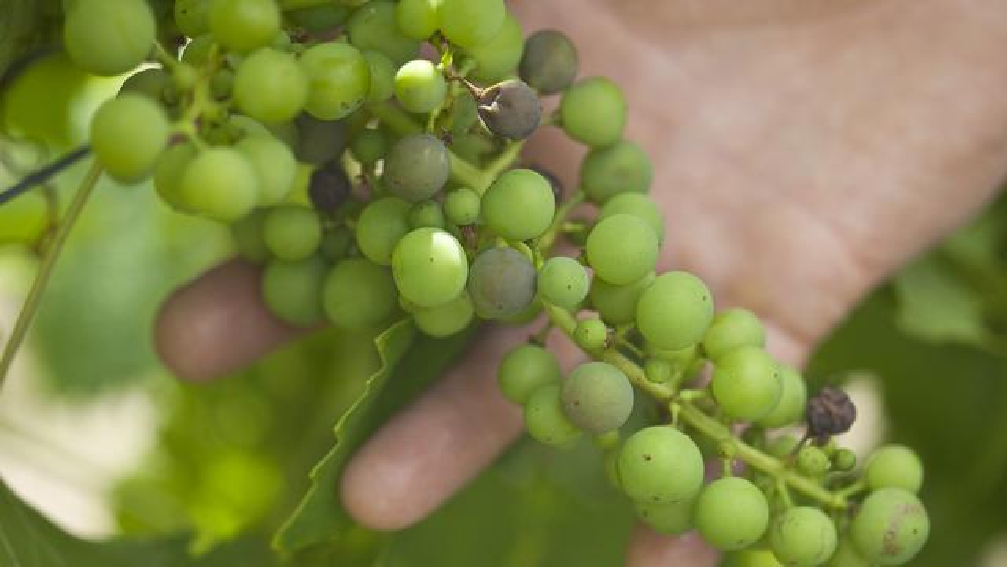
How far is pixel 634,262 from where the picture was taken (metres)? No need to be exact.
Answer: 0.30 metres.
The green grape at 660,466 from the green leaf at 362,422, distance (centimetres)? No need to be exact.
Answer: 6 centimetres.
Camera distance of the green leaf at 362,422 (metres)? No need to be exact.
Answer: 0.33 metres.
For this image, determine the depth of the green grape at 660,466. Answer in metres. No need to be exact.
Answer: 0.29 metres.
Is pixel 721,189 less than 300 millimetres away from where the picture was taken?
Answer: No.
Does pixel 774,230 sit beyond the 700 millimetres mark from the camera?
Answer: No.
